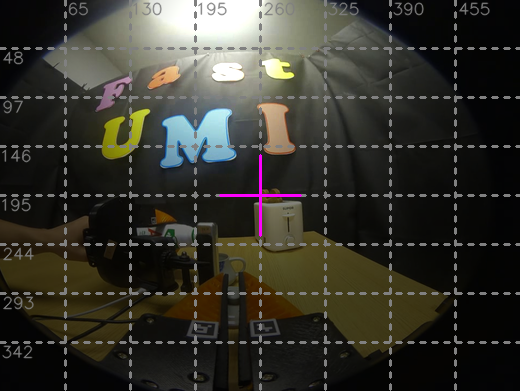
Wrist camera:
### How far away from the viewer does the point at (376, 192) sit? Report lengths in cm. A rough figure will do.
about 57 cm

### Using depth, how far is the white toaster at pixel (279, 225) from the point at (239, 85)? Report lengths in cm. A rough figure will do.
about 83 cm

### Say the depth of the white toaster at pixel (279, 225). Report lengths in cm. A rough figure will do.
about 49 cm

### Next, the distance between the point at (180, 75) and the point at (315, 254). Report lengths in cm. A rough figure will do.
about 123 cm

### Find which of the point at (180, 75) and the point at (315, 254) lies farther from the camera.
the point at (180, 75)

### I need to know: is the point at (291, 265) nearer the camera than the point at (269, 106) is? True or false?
true

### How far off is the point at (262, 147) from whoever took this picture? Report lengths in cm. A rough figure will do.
about 74 cm

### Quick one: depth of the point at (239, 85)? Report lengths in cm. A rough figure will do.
about 76 cm

